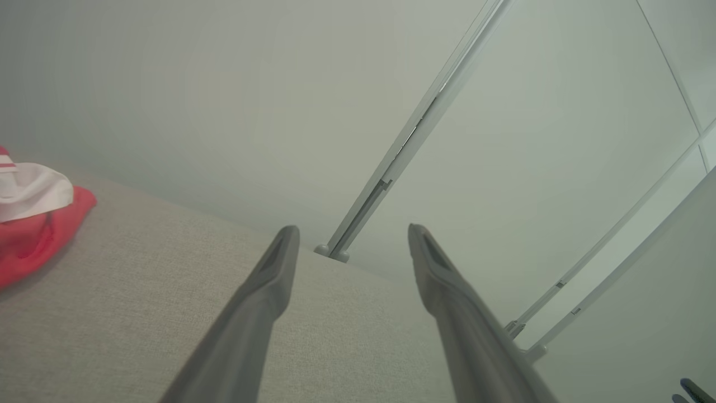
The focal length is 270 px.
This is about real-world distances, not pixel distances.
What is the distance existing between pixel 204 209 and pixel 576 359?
141.9cm

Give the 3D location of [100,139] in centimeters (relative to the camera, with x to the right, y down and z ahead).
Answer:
(-52.0, -15.1, 53.4)

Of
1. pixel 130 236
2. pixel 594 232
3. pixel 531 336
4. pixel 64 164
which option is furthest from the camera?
pixel 531 336

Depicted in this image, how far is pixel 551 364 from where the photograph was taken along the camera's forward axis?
1.11 meters

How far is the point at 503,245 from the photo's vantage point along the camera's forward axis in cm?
100.3

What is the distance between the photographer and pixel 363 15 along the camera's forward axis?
556mm

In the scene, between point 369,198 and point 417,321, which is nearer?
point 417,321

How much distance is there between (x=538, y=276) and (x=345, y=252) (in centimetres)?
86.7

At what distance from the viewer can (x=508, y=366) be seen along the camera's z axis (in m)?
0.06

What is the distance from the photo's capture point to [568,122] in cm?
81.3

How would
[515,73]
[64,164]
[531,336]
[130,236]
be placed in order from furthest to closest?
[531,336] > [515,73] > [64,164] > [130,236]

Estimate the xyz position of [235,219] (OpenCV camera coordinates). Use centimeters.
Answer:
(-31.0, 1.5, 69.4)

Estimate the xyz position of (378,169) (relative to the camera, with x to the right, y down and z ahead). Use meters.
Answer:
(0.057, -0.118, 0.739)

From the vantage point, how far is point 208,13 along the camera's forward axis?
489 mm

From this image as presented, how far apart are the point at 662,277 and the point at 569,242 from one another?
12.27 inches

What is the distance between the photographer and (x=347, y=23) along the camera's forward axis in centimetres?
55.6

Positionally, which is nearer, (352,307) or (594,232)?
(352,307)

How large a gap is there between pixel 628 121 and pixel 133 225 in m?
1.32

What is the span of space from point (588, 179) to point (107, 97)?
1375 mm

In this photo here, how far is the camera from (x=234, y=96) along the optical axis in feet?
1.86

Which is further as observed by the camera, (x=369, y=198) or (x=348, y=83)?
(x=369, y=198)

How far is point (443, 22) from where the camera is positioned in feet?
1.97

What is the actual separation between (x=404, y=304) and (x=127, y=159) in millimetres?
641
